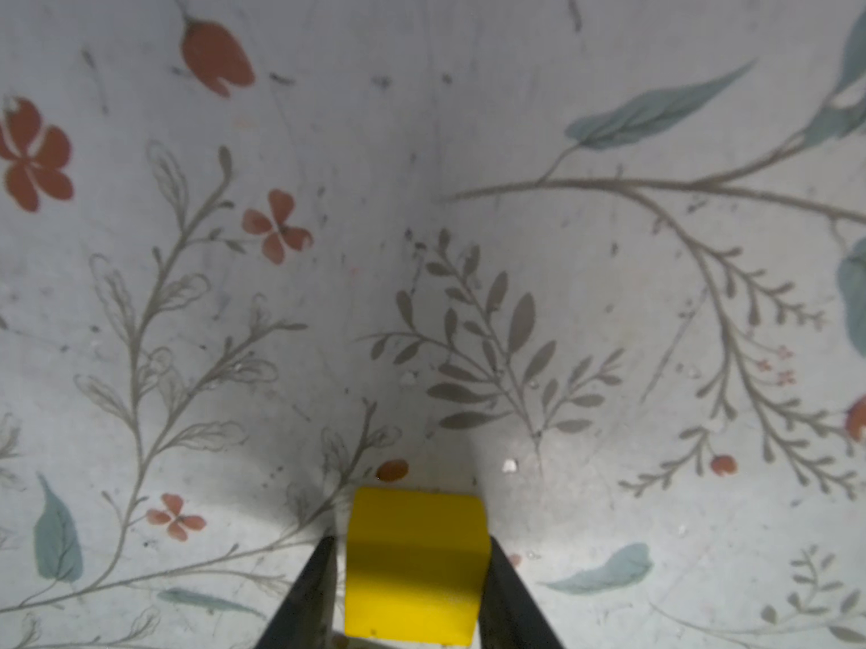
Check whether the width of the yellow block at pixel [418, 555] is under 40 mm.

yes

What's the depth of the yellow block at pixel [418, 555] in this frame?

81 mm

